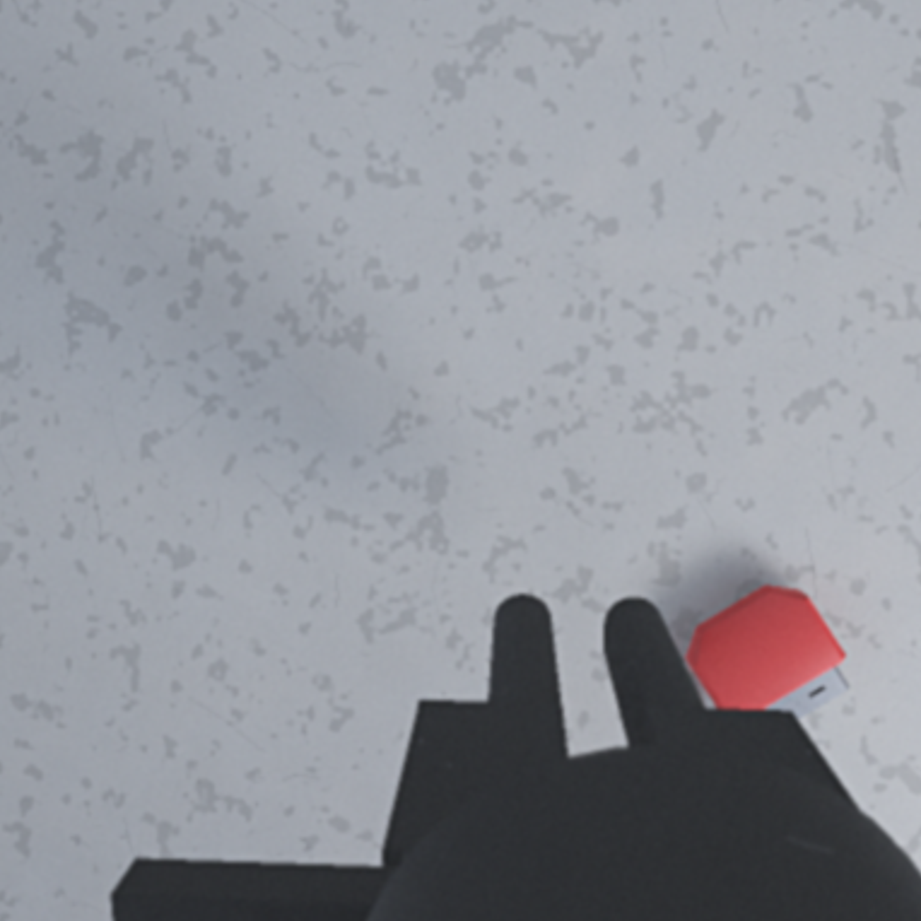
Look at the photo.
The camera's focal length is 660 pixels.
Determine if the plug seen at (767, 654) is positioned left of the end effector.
No.
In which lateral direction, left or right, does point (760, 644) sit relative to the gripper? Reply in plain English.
Relative to the gripper, point (760, 644) is on the right.
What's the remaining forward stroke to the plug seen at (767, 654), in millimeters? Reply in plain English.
Only counting the approach direction, the plug seen at (767, 654) is forward of the fingertip plane by 22 millimeters.
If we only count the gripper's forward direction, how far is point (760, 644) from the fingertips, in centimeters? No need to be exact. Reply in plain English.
Only counting the approach direction, point (760, 644) is forward of the fingertip plane by 2 centimeters.
